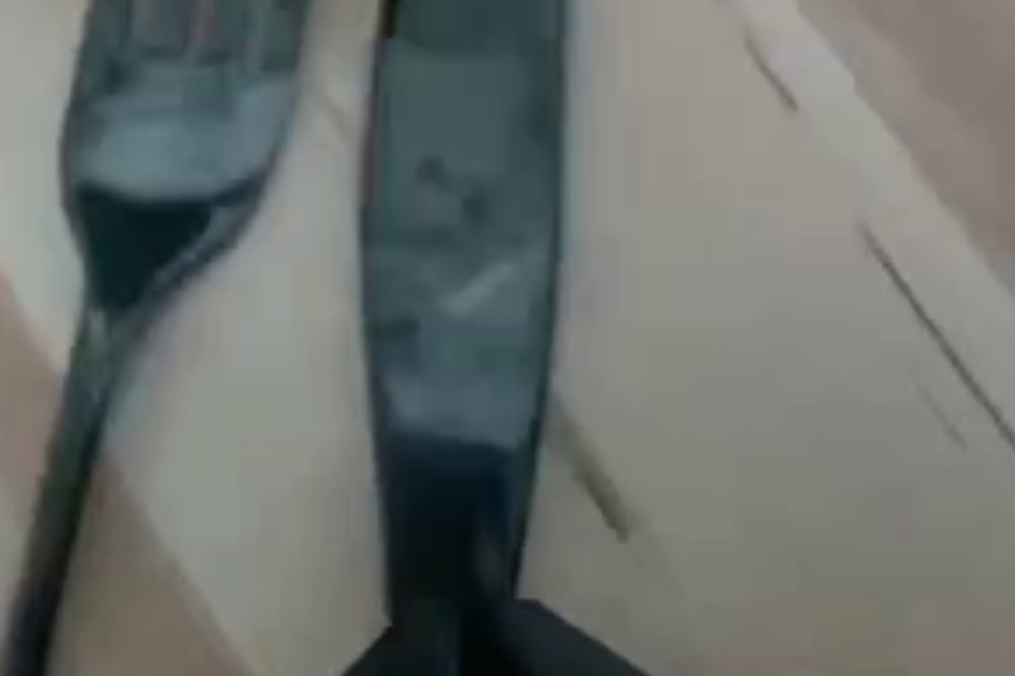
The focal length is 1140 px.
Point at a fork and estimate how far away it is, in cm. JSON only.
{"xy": [183, 96], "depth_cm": 12.3}
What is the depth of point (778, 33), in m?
0.123
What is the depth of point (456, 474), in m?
0.117
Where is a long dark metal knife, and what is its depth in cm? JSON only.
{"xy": [470, 61], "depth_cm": 12.1}
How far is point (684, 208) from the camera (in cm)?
12.3
